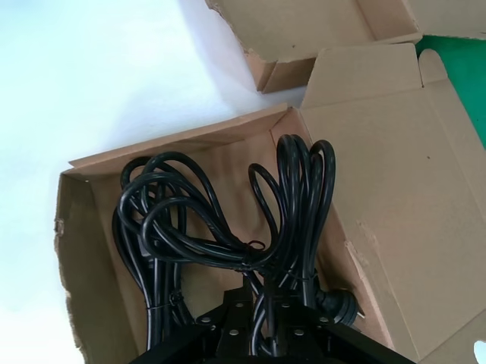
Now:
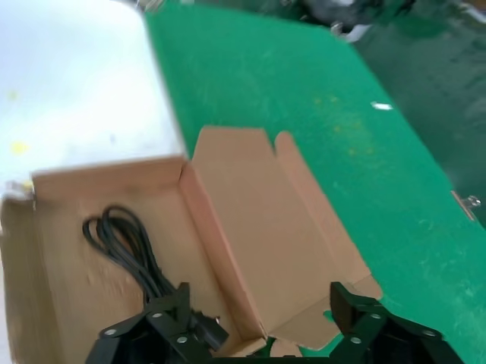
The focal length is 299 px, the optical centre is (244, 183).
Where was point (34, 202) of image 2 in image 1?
out of view
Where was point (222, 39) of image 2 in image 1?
out of view
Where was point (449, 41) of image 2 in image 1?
out of view
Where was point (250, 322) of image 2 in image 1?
[403, 26]
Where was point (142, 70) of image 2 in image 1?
out of view
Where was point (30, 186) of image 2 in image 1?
out of view
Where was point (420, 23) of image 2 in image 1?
out of view
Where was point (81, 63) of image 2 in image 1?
out of view
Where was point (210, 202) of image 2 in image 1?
out of view
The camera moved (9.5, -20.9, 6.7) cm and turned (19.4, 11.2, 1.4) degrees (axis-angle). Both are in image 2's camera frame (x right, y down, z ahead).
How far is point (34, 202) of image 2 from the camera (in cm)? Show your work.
Same point in image 1: out of view, so can't triangulate
Depth by eye ≈ 33.2 cm
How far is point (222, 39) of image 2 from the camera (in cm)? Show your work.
Same point in image 1: out of view, so can't triangulate
Depth by eye ≈ 66.0 cm
